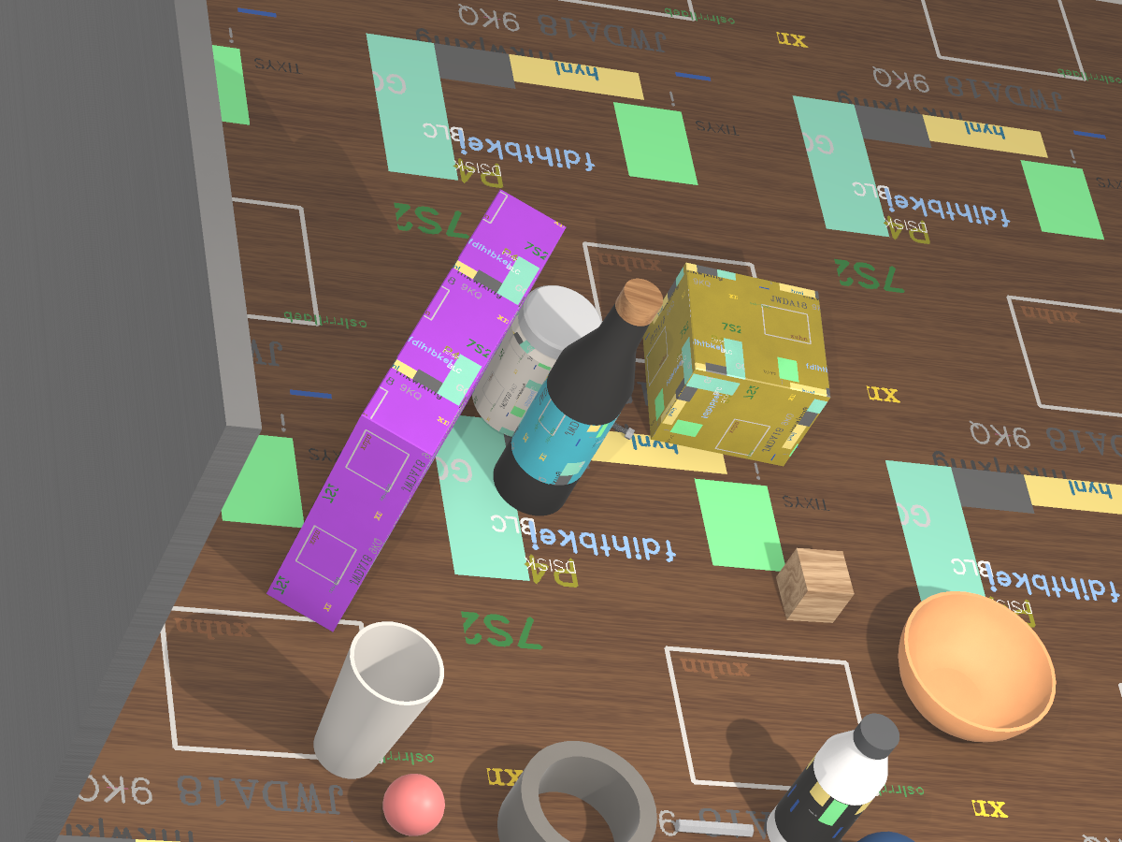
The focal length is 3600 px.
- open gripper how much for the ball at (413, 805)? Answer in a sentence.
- A gripper closing on the ball at (413, 805) needs an opening of about 0.04 m.
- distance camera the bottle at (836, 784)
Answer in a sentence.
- The bottle at (836, 784) has a depth from the camera of 2.53 m.
